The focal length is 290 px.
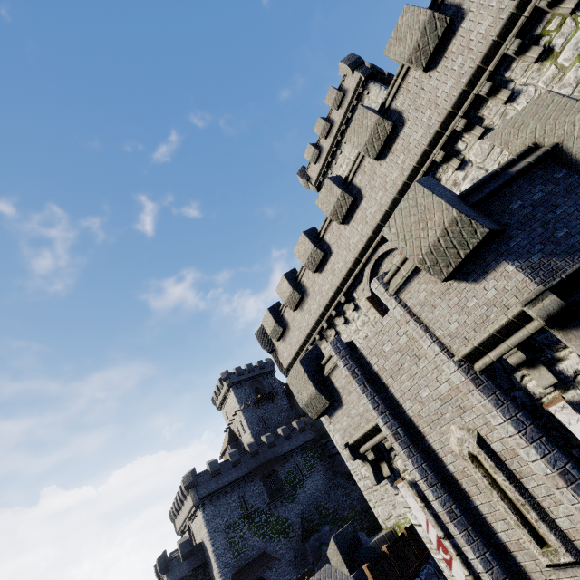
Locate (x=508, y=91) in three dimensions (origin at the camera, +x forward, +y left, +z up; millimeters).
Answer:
(8164, -6161, 5600)

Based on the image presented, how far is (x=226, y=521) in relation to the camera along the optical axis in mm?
36594

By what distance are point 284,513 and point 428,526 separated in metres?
40.0

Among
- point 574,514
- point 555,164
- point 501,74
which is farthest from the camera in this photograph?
point 501,74

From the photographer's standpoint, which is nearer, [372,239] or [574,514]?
[574,514]

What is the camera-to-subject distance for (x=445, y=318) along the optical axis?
6.60 metres

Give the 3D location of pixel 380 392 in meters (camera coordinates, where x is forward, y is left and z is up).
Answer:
(8.69, -2.70, -3.08)

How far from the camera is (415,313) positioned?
7.16 m

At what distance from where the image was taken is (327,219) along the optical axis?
1425cm

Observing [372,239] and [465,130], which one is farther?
[372,239]

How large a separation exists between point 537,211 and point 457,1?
7.71 meters

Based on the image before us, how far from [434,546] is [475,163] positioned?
1127 cm

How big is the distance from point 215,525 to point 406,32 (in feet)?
157

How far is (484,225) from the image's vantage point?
5406 mm

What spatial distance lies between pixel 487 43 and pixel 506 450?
10.7m

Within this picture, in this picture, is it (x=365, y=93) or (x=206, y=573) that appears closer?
(x=365, y=93)

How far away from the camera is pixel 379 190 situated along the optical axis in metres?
11.6

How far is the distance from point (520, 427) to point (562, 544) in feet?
7.73

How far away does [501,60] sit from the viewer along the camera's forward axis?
8.18 metres

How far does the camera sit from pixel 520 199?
603cm

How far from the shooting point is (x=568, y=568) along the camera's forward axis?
5.63 m

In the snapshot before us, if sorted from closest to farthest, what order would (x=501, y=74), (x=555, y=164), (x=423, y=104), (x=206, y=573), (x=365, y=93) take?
(x=555, y=164), (x=501, y=74), (x=423, y=104), (x=365, y=93), (x=206, y=573)

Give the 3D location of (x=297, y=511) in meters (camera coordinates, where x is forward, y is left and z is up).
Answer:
(40.12, -1.07, -30.66)
